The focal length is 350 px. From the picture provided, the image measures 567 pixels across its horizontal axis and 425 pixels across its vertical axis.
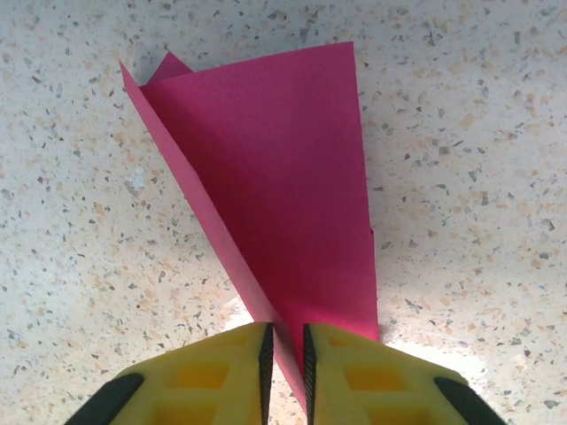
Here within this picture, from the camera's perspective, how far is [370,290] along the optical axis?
12.2 cm

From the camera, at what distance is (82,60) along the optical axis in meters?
0.12

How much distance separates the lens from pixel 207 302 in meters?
0.13

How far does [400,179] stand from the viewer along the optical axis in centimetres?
11.6

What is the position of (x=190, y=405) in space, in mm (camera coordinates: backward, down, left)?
(-59, 33, 16)

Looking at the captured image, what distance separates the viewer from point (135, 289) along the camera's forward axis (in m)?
0.14

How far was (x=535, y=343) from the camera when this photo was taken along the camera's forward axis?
4.68 inches

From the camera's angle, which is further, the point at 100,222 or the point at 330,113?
the point at 100,222

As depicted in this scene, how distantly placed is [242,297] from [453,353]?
0.260 feet

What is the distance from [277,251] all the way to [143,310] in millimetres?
62

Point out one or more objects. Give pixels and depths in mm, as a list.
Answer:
- paper plane (283, 177): 115 mm

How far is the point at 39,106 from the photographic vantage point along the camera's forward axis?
0.13 meters

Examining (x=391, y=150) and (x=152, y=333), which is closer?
(x=391, y=150)

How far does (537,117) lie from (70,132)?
16.2 centimetres

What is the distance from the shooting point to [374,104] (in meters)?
0.11

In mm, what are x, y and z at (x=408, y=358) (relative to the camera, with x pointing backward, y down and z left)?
(-70, 30, -26)

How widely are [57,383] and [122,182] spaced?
0.316 feet
